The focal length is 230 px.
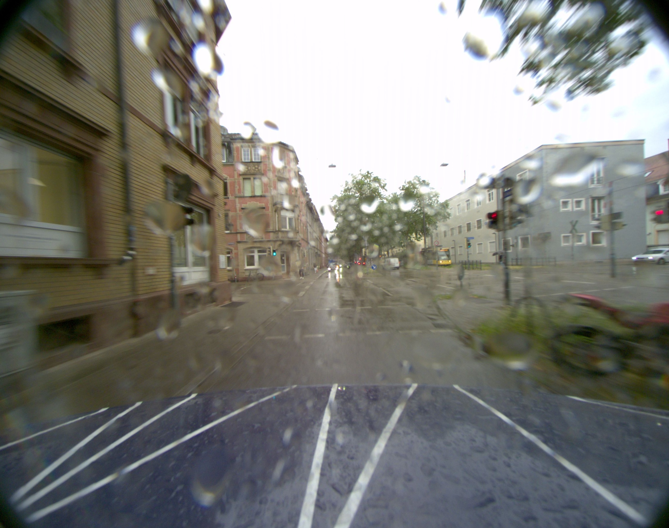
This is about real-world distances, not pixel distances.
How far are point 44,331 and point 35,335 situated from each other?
0.33ft

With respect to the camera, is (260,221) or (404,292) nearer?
(404,292)

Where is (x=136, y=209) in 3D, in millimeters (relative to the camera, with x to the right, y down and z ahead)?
(-4342, -1245, 5109)

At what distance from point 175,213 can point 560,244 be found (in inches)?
1375

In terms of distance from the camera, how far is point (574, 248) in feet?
84.8

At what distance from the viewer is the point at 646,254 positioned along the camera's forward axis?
20951mm

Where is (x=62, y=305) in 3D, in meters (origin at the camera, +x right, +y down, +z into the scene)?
(-4.33, 0.62, 3.73)

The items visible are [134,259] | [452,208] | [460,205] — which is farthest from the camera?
[452,208]

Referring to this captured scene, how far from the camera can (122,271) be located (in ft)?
15.7

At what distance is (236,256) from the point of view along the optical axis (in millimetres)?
22383

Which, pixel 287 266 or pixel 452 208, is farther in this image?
pixel 452 208

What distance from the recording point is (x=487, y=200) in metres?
35.4

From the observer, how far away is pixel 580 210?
25.7 meters

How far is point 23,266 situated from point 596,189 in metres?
40.7

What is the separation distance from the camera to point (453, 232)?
46.5 meters

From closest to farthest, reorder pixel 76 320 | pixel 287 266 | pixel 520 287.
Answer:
pixel 76 320 < pixel 520 287 < pixel 287 266

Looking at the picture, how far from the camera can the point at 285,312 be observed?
8.40 metres

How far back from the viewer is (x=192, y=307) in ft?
23.1

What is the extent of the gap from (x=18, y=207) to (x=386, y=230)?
46.3 meters

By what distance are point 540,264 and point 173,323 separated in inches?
1250

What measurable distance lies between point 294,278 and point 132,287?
1912cm

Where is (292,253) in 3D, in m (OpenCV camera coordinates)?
(-4.47, -1.30, 23.93)
